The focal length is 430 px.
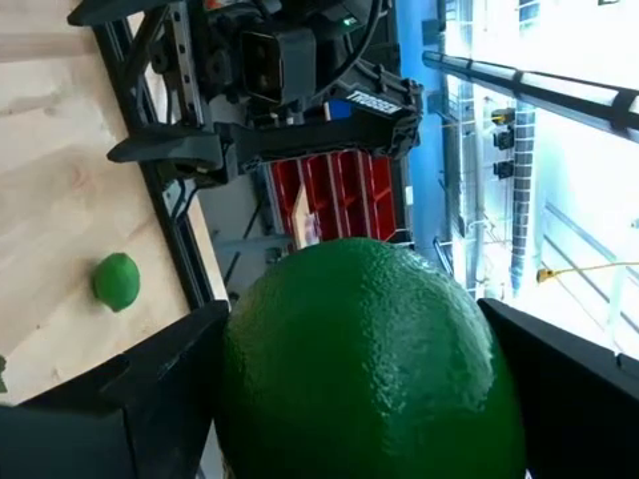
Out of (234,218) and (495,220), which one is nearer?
(234,218)

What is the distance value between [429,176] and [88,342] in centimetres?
446.9

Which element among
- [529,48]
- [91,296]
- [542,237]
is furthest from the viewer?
[542,237]

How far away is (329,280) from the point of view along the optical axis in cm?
8.2

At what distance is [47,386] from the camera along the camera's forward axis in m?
0.404

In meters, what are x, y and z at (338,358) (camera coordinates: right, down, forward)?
(0.003, 0.020, 0.073)

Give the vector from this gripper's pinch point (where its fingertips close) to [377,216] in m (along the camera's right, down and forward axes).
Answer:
(0.573, -0.253, 4.255)

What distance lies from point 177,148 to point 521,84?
2.982 metres

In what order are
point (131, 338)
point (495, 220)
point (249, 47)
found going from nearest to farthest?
point (249, 47)
point (131, 338)
point (495, 220)

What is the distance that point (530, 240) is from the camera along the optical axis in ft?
13.560

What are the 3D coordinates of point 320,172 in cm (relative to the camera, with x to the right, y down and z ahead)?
(0.3, -64.4, 413.6)

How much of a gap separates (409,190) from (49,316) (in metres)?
4.293

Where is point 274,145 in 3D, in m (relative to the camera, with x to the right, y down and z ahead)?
(-0.066, -0.137, 0.626)

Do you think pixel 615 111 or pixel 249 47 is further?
pixel 615 111

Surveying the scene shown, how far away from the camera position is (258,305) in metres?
0.084

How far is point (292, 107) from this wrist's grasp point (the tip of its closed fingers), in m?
0.218

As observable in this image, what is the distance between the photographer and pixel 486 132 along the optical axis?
14.200 feet

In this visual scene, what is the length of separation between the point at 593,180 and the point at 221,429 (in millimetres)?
3878

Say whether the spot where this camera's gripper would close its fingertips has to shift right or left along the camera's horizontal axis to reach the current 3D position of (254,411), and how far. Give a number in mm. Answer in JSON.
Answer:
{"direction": "left", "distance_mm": 19}

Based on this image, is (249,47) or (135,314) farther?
(135,314)

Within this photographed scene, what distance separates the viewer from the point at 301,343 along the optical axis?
7.5 cm

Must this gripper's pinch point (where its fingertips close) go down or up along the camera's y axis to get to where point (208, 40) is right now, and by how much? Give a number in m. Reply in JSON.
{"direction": "up", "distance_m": 0.153}

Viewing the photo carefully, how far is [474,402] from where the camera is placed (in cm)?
7.3

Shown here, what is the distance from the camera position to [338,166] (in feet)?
13.584

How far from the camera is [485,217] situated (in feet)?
14.711

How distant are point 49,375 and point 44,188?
189 millimetres

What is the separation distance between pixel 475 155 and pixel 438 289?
468.4 centimetres
